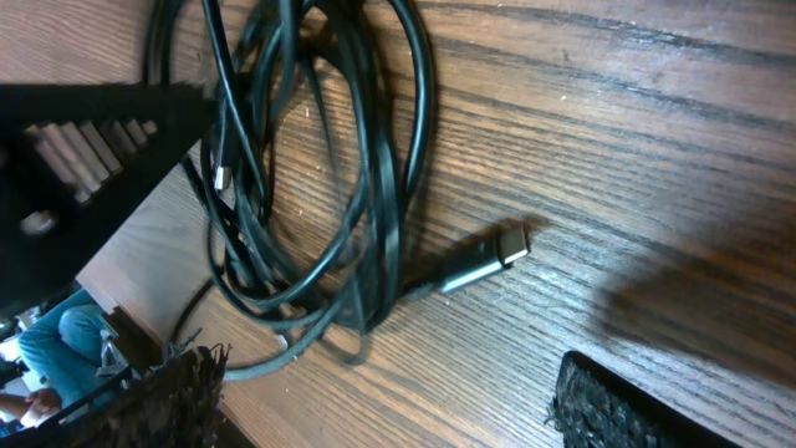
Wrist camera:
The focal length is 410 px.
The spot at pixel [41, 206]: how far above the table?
approximately 7.3 centimetres
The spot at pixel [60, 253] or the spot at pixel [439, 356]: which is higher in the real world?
the spot at pixel [60, 253]
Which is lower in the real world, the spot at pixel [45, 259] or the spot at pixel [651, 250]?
the spot at pixel [651, 250]
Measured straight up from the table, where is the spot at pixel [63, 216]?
approximately 7.0 centimetres
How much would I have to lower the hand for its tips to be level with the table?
approximately 4.0 centimetres
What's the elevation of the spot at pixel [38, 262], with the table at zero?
approximately 8.0 centimetres
